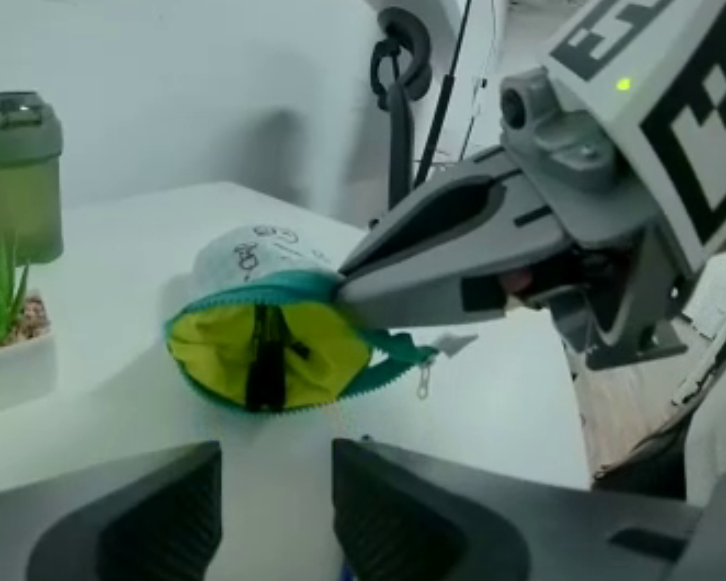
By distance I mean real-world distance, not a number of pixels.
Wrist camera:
spatial distance the spot at pixel x=141, y=235 to the spot at pixel x=159, y=437 = 26.6 cm
the green lidded cup observed depth = 15.7 cm
